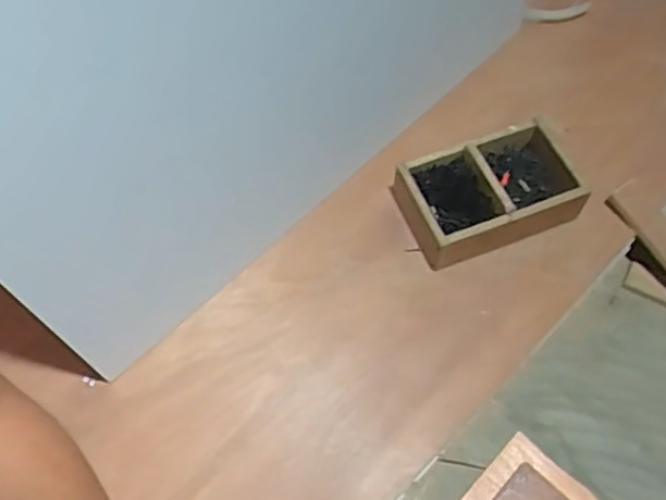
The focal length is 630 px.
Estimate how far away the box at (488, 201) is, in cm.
138.5
